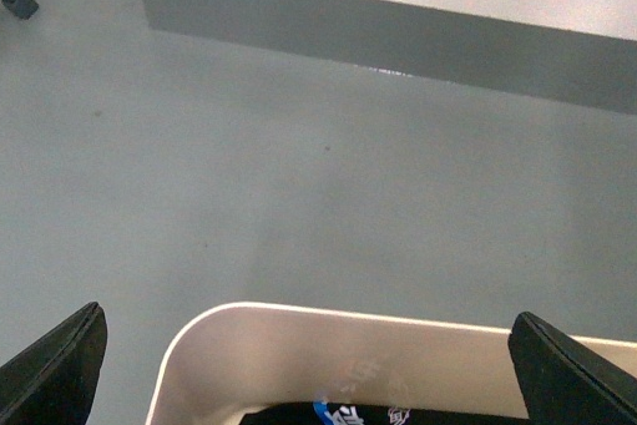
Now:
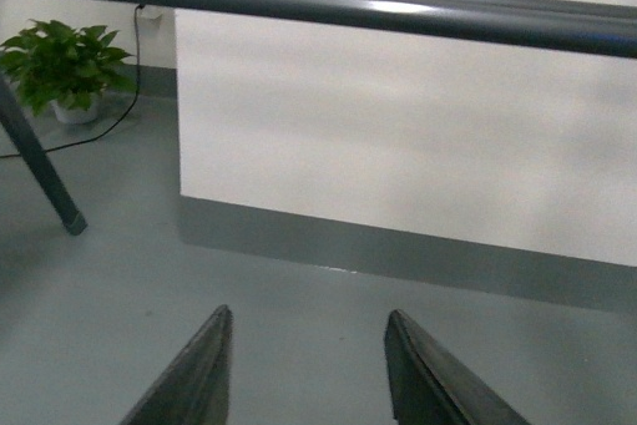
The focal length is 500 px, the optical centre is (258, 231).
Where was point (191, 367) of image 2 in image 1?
on the gripper
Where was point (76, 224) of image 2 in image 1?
[20, 5]
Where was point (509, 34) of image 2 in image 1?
out of view
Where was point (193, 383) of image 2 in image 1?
on the gripper
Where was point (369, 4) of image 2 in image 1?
out of view
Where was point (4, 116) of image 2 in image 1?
out of view
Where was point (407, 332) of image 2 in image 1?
on the gripper
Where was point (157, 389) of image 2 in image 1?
on the gripper
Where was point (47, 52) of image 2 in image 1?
out of view
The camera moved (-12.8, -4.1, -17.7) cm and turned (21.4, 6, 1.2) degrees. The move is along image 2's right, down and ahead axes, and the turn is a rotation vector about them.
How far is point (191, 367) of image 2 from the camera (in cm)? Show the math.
In image 1: it moves with the camera, so can't triangulate
Depth by eye: about 7.9 cm
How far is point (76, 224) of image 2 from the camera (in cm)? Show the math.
In image 1: (20, 5)
Lens distortion: small
With the camera's turn undone = (20, 5) rotated by (-21.4, -6, -1.2) degrees = (-26, 205)
Shift in x = -26 - 76 = -102 px
Pixels from centre = -26 - 258 = -284 px
Depth = (focal length * move right - pixels from centre * move ahead) / shift = (500 * (-12.8) - (-284) * (-17.7)) / (-102) = (-6400 - 5026.8) / (-102) = -11426.8 / (-102) = 112.0 cm
